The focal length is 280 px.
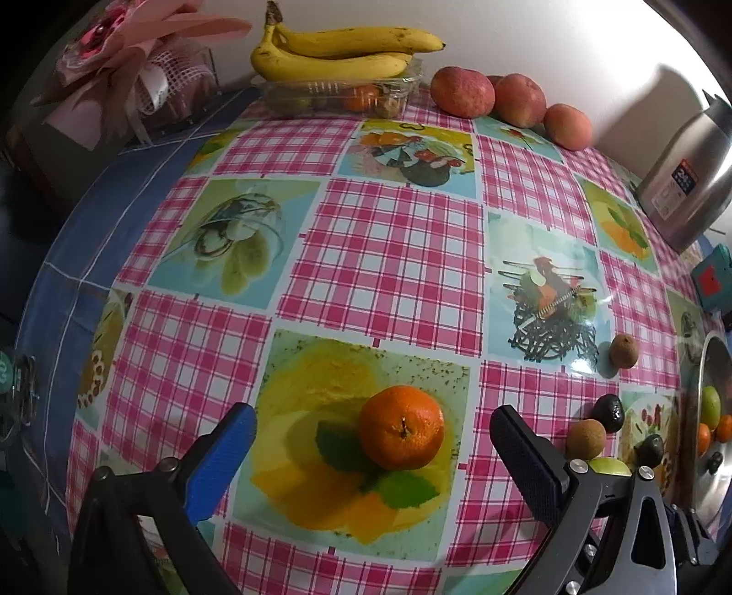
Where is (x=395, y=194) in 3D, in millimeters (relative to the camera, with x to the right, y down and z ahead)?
(18, -95, 193)

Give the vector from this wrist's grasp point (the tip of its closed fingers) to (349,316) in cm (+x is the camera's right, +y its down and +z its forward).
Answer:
(-1.2, -3.8, 2.6)

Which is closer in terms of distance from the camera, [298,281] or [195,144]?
[298,281]

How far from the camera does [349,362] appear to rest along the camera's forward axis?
147mm

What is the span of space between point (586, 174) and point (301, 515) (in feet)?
1.39

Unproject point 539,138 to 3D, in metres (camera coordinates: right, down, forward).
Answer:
(0.214, -0.233, 0.253)

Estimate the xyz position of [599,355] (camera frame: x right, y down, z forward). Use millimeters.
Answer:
(162, 23, 150)

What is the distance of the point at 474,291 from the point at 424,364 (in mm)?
57

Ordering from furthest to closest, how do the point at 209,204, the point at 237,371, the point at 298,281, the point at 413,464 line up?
the point at 209,204 > the point at 298,281 > the point at 237,371 > the point at 413,464

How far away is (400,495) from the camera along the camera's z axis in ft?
0.40

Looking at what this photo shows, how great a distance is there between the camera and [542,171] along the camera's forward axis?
0.22 metres

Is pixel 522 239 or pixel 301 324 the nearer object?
pixel 301 324

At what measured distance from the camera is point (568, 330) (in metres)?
0.16

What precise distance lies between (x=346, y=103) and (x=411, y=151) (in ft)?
0.34

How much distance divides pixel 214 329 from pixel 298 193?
117 millimetres

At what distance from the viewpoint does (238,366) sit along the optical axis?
0.473 feet

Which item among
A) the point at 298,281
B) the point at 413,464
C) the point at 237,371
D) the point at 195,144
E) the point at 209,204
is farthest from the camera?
the point at 195,144

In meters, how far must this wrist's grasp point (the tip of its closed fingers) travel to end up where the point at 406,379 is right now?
0.02

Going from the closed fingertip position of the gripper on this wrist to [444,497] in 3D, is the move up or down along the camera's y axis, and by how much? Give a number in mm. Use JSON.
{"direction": "down", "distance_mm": 55}

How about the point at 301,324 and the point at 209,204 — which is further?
the point at 209,204

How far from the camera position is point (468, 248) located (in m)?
0.18

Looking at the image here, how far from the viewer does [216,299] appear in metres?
0.16

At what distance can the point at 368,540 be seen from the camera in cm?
11.1

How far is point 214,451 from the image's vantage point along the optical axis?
72 millimetres

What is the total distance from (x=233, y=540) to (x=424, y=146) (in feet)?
1.07

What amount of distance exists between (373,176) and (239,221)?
4.27 inches

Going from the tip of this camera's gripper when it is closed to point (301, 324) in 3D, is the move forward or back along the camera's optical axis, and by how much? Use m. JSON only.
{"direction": "forward", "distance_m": 0.024}
